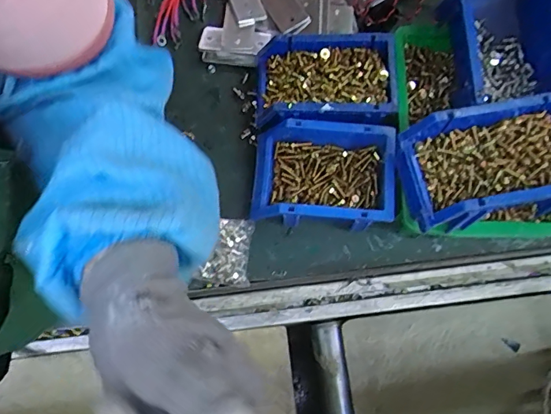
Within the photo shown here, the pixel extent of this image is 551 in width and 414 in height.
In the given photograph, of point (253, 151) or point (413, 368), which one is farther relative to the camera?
point (253, 151)

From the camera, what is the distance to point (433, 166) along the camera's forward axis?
0.46 meters

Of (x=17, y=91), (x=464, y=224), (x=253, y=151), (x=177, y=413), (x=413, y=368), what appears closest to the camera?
(x=177, y=413)

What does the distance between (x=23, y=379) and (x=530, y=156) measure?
0.59 m

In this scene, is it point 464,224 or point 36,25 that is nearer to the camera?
point 36,25

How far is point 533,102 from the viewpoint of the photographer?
43.8 cm

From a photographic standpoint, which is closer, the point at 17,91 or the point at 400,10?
the point at 17,91

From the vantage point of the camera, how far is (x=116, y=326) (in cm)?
21.1

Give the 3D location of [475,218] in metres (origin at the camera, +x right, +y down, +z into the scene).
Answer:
(0.184, 0.010, 0.422)

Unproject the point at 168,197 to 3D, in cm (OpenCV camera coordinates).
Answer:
(-5.9, -0.5, 25.4)

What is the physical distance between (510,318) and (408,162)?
0.775 ft

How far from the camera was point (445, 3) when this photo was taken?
53.6 centimetres

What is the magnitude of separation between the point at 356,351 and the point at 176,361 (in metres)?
0.37

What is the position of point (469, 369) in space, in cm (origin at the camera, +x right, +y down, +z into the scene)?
(22.0, 18.4, 51.9)

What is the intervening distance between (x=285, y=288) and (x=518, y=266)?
0.28 meters

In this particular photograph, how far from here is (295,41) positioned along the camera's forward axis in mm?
532

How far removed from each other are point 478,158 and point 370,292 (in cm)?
19.8

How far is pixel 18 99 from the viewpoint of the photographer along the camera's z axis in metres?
0.27

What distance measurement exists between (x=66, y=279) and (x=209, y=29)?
44.7 centimetres

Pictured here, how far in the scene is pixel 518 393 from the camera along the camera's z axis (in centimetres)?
50.9

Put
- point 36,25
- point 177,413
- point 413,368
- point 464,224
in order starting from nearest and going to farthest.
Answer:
point 177,413 → point 36,25 → point 464,224 → point 413,368

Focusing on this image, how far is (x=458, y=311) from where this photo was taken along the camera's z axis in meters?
0.54

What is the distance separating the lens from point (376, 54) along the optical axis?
1.739 ft
